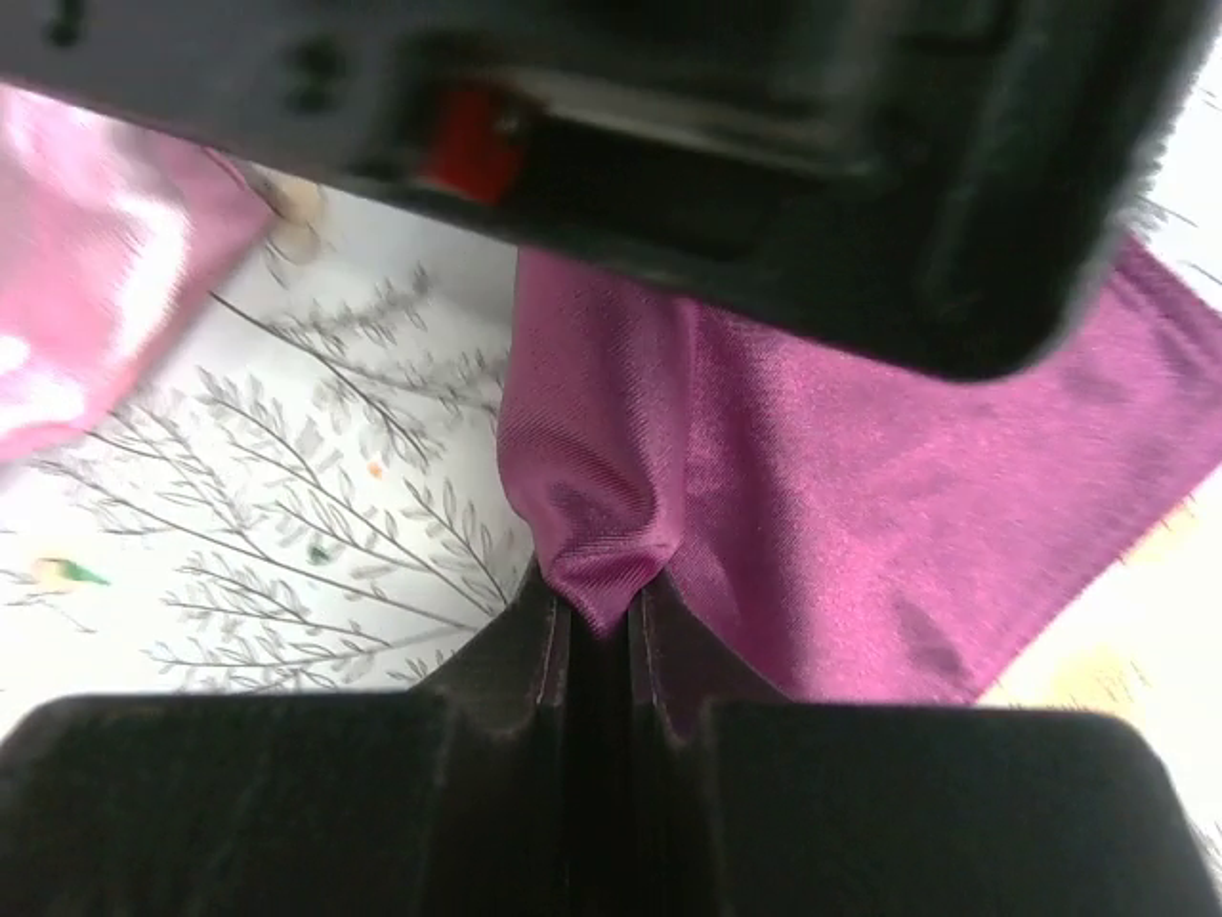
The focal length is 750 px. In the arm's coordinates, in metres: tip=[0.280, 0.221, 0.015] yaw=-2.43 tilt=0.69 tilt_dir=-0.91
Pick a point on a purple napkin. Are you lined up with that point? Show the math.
Purple napkin: at (875, 526)
Where the gripper would land if lowered vertically: (604, 555)
Error right in the image: about 0.056 m
Error up in the image: about 0.006 m
Image right, in the arm's axes = (cos(yaw), sin(yaw)) = (cos(-2.43), sin(-2.43)) = (-0.757, -0.653)
Image up, in the arm's axes = (-sin(yaw), cos(yaw)) = (0.653, -0.757)
Move = error right * image right + error up * image up = 0.056 * (-0.757, -0.653) + 0.006 * (0.653, -0.757) = (-0.038, -0.041) m
New position = tip + move = (0.280, 0.221) + (-0.038, -0.041) = (0.242, 0.180) m
Distance to move = sqrt((-0.038)^2 + (-0.041)^2) = 0.056 m
Lined up (within 0.02 m)? 0.056 >= 0.02, so no
